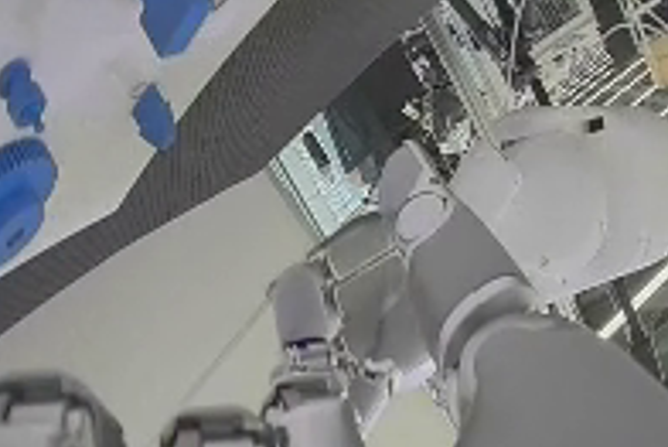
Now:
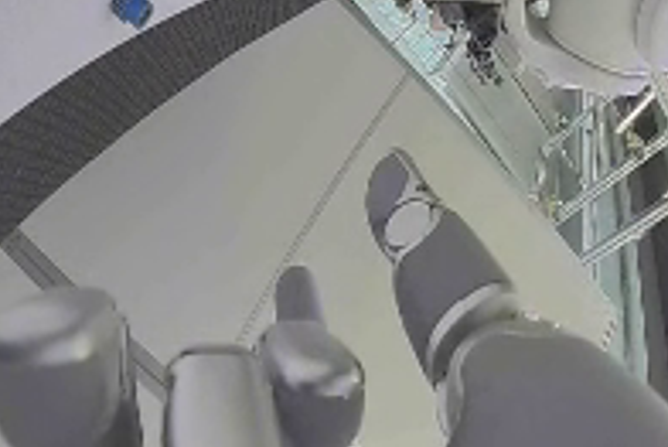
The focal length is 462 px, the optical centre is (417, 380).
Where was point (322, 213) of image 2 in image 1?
[204, 381]
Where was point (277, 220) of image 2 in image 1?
[157, 381]
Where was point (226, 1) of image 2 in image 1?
[102, 220]
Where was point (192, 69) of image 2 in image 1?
[61, 279]
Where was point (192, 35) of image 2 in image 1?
[58, 258]
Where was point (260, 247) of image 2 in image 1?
[137, 407]
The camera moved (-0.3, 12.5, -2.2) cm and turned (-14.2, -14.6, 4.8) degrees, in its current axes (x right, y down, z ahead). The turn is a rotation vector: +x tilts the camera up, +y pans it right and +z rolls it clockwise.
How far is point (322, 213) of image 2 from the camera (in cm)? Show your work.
Match in image 1: (204, 381)
Lens distortion: too large to triangulate
Depth by eye ≈ 134.7 cm
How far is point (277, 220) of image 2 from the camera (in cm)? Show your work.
Match in image 1: (157, 381)
Lens distortion: too large to triangulate
Depth by eye ≈ 129.0 cm
